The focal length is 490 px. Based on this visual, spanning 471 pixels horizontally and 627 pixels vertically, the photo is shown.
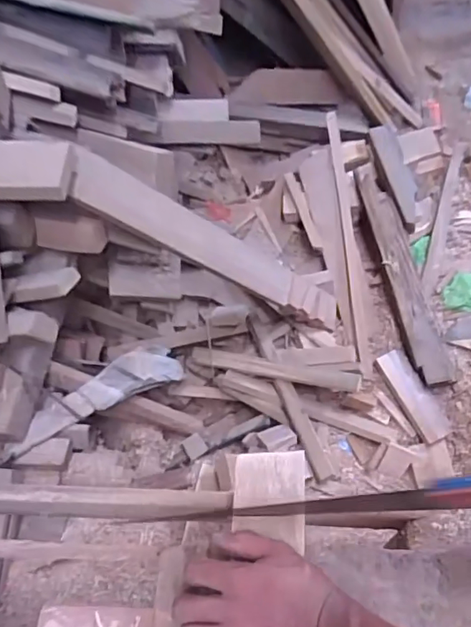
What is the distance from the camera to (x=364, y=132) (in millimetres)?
1689

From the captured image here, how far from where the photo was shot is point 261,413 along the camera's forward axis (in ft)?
3.807

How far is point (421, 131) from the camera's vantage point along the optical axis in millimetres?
1739

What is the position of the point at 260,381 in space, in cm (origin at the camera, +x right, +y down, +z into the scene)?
(6.8, 18.4, 118.6)

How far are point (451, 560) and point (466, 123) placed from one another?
5.607 ft

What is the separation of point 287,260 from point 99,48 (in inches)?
25.01

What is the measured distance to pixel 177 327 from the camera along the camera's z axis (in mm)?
1373

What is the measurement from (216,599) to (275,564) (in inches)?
2.36

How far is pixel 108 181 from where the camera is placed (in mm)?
970

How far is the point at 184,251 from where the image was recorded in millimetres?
1045

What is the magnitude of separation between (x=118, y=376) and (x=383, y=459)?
0.617m

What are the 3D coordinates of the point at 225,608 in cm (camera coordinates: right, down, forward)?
(-1.0, 25.8, 38.2)

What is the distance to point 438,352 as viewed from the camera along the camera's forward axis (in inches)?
48.23

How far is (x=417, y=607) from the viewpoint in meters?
0.409

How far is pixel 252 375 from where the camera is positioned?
1.199m

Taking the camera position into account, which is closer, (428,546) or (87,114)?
(428,546)

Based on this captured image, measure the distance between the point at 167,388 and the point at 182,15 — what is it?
2.437 ft

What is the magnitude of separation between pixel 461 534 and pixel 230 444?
2.394 ft

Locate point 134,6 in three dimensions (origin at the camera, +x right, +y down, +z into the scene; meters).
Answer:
(-0.164, -0.521, 1.141)
